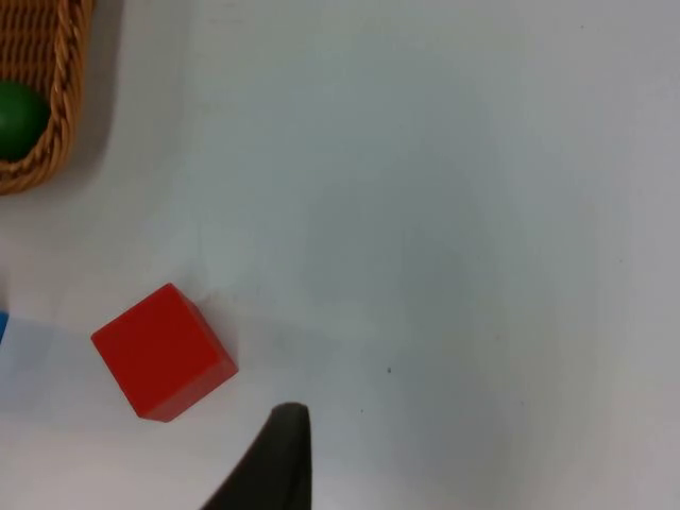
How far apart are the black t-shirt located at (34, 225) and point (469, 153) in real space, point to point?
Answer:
Black t-shirt not visible
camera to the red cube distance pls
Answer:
12.7 inches
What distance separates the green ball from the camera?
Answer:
14.1 inches
